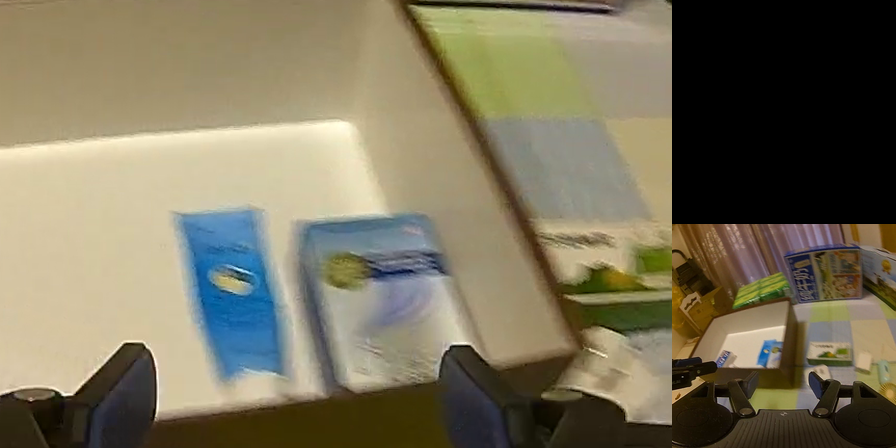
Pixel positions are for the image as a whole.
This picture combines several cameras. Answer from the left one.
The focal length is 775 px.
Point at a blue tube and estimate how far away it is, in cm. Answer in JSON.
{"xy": [233, 305], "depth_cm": 37.2}
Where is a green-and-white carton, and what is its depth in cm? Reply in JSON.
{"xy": [624, 258], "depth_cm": 39.6}
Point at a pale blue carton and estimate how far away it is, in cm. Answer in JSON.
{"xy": [383, 294], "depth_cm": 35.0}
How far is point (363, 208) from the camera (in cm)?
44.2
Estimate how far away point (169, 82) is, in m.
0.435
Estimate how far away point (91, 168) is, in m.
0.438
